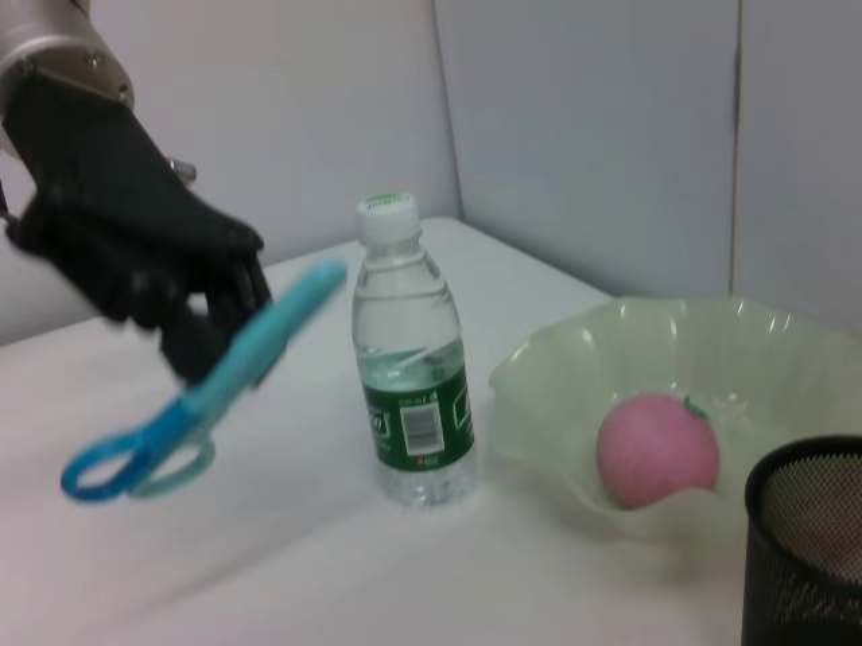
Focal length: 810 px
If a camera's view just spans the cap at <387, 216>, would the bottle at <408, 346> at that same distance fit inside it too?
Answer: No.
Scanning upward from the bottom edge of the image, which of the cap at <387, 216> or the bottle at <408, 346> do you hit first?
Answer: The bottle.
With pixel columns counted from the left edge, is the centre column minus the pale green fruit plate at <773, 377>'s column negative or positive?
Answer: Negative.
In a coordinate system for this image where y increases upward, would the bottle at <408, 346> get a lower y value than the cap at <387, 216>?
Answer: Yes.
